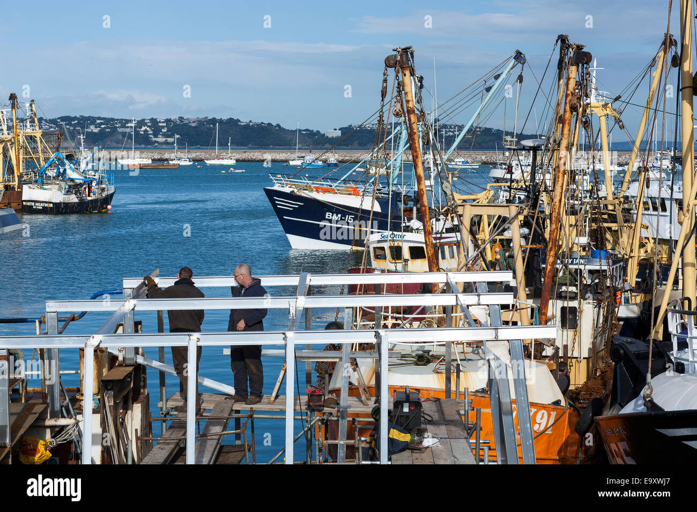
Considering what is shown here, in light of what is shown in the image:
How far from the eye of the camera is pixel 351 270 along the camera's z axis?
23.5m

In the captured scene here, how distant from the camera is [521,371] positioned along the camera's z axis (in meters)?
6.01

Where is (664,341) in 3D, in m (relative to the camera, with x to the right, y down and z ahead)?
(5.93, 1.62, 13.96)

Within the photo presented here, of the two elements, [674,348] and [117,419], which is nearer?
[117,419]

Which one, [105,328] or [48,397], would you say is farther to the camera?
[48,397]

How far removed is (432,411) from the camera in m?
8.70

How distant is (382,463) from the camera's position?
5.75 meters

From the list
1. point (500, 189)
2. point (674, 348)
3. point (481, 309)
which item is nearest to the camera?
point (674, 348)

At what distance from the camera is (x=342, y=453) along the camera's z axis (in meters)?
8.24

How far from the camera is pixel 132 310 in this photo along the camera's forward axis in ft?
26.3

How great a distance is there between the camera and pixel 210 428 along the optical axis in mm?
8102

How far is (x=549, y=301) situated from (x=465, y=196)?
14.8 metres

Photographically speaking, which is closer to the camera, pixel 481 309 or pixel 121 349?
pixel 121 349

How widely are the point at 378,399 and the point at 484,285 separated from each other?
1819 mm

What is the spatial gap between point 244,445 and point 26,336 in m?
2.94

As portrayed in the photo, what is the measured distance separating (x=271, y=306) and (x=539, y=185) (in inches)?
476

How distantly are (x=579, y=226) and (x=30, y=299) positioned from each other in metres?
23.0

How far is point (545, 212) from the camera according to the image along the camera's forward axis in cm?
1941

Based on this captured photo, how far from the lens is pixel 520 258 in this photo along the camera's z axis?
50.1ft

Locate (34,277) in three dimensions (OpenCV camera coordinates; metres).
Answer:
(-16.11, 1.09, 38.12)

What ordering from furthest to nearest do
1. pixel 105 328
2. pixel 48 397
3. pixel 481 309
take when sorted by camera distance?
pixel 481 309, pixel 48 397, pixel 105 328

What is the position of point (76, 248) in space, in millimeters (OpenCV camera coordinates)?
(-18113, -519, 49562)

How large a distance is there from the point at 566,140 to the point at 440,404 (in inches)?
329
